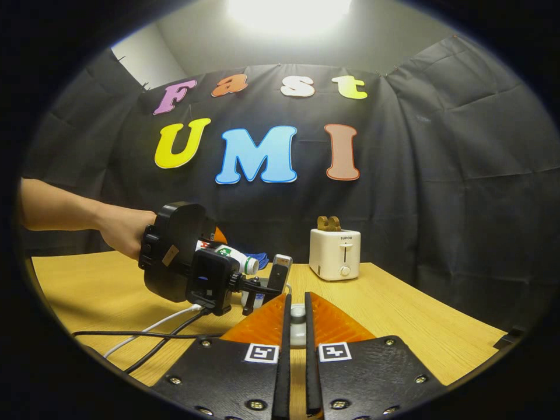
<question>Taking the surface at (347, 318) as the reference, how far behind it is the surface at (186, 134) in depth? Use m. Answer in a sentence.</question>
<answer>Depth difference is 0.759 metres.</answer>
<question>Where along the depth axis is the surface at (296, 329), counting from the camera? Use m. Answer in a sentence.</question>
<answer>That's 0.085 metres.</answer>
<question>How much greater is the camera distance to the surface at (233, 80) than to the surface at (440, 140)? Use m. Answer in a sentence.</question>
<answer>It's 0.445 metres farther away.</answer>
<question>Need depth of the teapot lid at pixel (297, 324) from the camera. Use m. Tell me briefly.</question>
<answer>0.091 metres.</answer>
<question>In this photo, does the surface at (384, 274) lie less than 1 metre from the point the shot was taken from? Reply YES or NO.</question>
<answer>YES.</answer>
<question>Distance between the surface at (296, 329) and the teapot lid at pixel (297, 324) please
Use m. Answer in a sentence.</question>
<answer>The distance is about 0.006 metres.</answer>
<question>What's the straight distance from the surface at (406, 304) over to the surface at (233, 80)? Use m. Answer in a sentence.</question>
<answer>That's roughly 1.510 metres.</answer>
